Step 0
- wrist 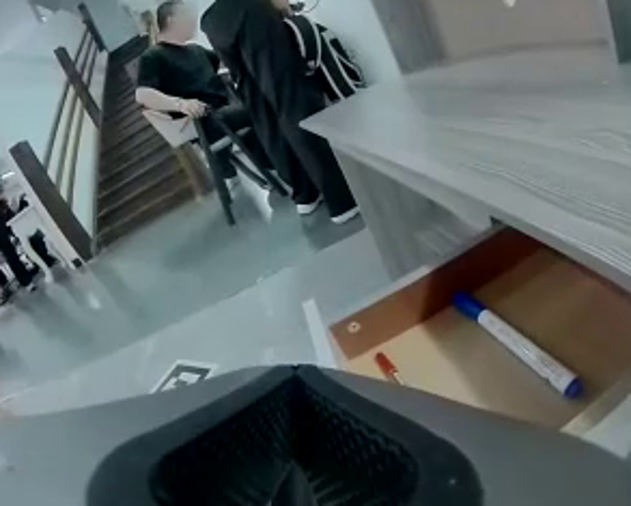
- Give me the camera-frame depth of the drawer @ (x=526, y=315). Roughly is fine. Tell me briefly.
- Estimated at 28 centimeters.
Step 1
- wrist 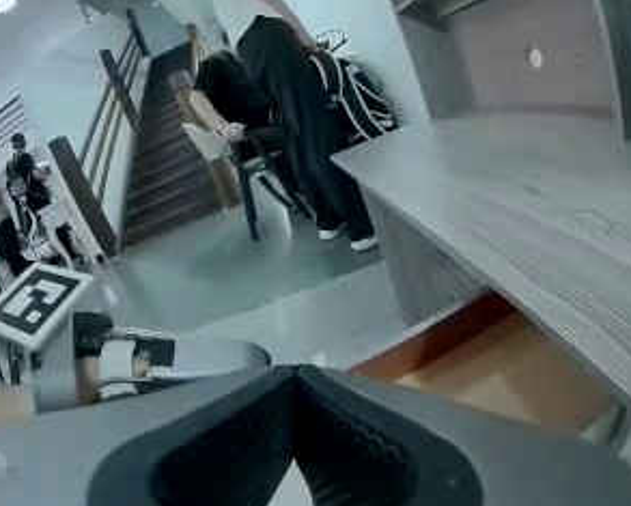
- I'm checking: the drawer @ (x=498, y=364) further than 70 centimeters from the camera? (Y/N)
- N.
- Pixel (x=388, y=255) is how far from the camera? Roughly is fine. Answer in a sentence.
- It's roughly 101 centimeters from the lens.
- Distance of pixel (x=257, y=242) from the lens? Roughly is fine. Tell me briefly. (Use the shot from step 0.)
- Close to 142 centimeters.
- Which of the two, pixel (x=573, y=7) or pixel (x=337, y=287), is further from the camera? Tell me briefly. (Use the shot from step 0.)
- Looks like pixel (x=337, y=287).
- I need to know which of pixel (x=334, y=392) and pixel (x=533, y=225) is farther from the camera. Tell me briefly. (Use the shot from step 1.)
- Pixel (x=533, y=225), I'd say.
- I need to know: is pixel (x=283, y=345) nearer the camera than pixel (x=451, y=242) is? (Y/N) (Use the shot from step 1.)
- N.
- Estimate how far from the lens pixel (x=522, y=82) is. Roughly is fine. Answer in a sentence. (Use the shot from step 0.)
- Its depth is about 37 centimeters.
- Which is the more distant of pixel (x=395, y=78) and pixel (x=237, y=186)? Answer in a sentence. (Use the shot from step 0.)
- The farther one is pixel (x=237, y=186).
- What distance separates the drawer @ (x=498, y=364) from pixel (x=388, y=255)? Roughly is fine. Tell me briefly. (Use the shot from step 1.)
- roughly 70 centimeters
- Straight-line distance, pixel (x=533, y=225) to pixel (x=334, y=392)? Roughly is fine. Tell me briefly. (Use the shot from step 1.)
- Roughly 29 centimeters in a straight line.
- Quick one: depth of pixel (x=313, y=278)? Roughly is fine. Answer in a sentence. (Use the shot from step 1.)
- I'd estimate 123 centimeters.
